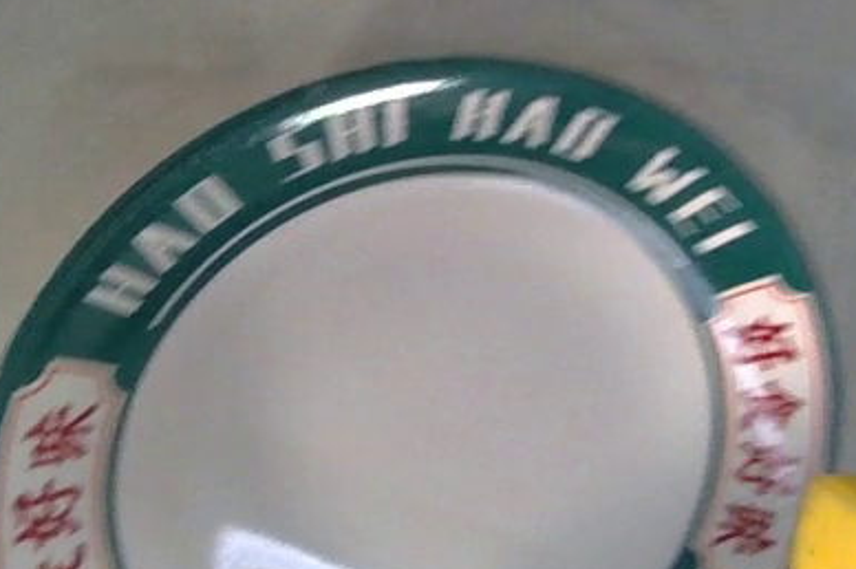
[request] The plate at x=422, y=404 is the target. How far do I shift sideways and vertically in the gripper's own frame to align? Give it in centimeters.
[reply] 0.9 cm to the right, then 4.9 cm down.
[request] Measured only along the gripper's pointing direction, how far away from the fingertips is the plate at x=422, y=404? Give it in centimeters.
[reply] Approx. 7.9 cm.
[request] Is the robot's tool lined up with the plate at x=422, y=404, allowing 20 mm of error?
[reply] No.
